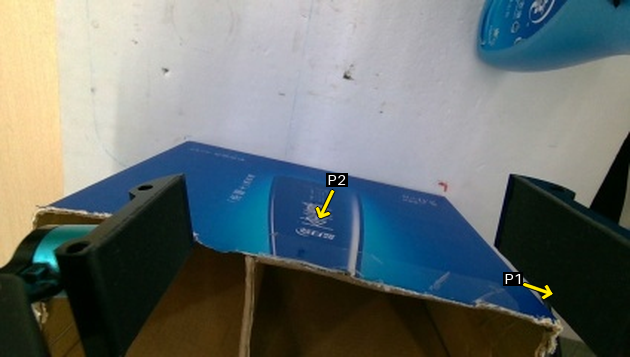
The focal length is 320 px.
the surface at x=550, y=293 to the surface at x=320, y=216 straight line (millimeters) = 129
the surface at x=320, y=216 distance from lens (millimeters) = 198
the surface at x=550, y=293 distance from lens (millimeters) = 82
